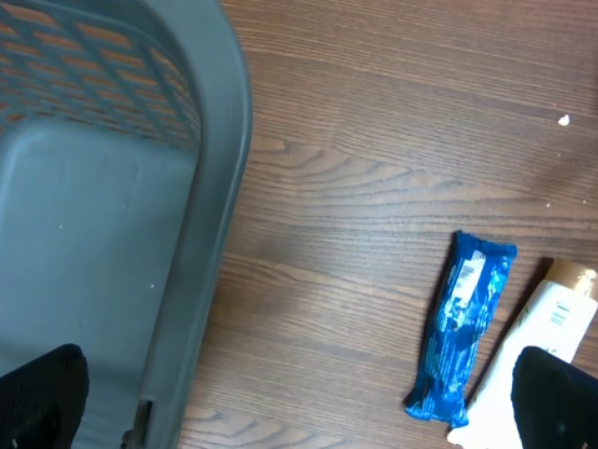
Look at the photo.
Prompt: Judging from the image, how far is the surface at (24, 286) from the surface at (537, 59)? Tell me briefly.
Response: 57.9 cm or so.

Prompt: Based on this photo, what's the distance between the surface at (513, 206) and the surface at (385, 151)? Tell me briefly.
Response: roughly 14.4 cm

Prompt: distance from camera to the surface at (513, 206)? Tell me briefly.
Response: About 41.6 cm.

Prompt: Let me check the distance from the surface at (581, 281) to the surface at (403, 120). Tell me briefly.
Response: Roughly 22.6 cm in a straight line.

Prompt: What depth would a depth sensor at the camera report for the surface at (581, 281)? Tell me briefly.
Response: Depth: 37.3 cm.

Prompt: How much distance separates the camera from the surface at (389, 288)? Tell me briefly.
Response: Roughly 41.5 cm from the viewpoint.

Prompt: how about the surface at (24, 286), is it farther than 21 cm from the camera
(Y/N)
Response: Y

